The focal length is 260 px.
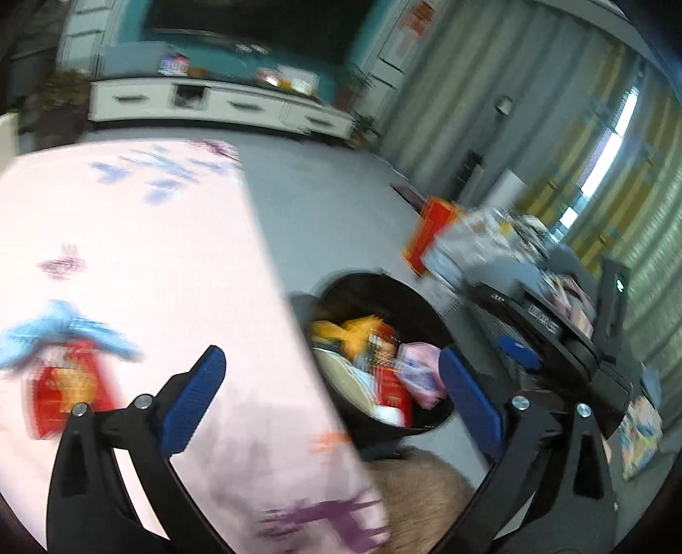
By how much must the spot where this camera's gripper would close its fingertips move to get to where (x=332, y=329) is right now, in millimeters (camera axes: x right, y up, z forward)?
(1, -38, 213)

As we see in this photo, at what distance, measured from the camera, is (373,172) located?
2016mm

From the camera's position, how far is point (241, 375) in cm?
19.6

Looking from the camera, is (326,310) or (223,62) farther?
(223,62)

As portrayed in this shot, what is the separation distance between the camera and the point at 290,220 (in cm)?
109.6

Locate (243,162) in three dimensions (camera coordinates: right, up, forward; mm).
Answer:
(-494, 622, 1306)

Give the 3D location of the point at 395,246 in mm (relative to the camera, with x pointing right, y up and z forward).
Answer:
(324, 142, 1300)

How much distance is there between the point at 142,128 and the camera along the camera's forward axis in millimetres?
1210

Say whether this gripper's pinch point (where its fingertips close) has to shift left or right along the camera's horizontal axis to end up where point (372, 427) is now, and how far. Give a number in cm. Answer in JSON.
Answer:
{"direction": "right", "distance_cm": 3.5}

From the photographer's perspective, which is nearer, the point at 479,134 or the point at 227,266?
the point at 227,266

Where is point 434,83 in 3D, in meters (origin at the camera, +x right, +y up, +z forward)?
(0.938, 1.755, 1.794)

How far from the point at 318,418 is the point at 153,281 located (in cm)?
20.0

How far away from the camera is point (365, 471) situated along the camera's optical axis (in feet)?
0.571

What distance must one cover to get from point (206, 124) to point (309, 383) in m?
1.889

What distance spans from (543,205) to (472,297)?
1.713 meters

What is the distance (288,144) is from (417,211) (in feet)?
3.531

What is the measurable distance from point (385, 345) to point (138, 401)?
317 millimetres

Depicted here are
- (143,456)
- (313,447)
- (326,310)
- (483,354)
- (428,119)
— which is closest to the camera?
(143,456)

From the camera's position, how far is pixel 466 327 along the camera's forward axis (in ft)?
2.242

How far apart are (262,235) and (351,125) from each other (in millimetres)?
1554

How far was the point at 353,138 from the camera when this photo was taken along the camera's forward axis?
2210 millimetres

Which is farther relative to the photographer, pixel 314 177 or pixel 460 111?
pixel 460 111

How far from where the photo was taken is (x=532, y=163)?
1266mm

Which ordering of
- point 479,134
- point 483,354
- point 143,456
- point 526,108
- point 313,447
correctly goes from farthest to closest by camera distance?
point 479,134, point 526,108, point 483,354, point 313,447, point 143,456

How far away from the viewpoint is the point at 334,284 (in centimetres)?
29.8

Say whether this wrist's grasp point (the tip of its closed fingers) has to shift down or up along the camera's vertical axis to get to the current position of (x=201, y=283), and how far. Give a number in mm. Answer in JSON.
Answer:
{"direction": "up", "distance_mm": 26}

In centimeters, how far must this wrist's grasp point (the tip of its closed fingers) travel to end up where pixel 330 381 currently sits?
9.3
